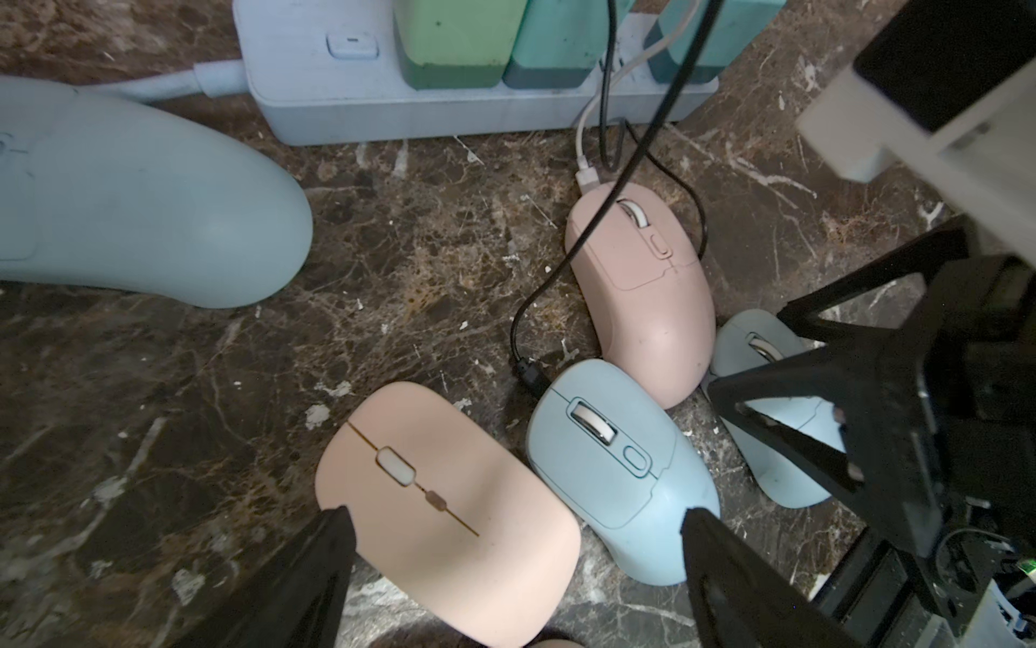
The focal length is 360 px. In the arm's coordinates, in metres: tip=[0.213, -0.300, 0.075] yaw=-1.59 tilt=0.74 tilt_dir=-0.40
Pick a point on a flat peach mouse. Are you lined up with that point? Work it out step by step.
Flat peach mouse: at (448, 505)
Spot straight below the gripper: (477, 493)
Offset right in the image ≈ -0.011 m
Offset up in the image ≈ -0.003 m
Image right, in the arm's axes = (cos(yaw), sin(yaw)) = (cos(-1.59), sin(-1.59)) = (-0.019, -1.000)
Image up, in the arm's axes = (-sin(yaw), cos(yaw)) = (1.000, -0.019)
Move = offset right × image right + offset up × image up = -0.011 × (-0.019, -1.000) + (-0.003) × (1.000, -0.019) = (-0.003, 0.011) m
Goal = tip + move = (0.213, -0.300) + (-0.003, 0.011) = (0.210, -0.289) m
Distance to move = √((-0.003)² + 0.011²) = 0.011 m
Lined up (within 0.02 m)? 0.011 < 0.02, so yes
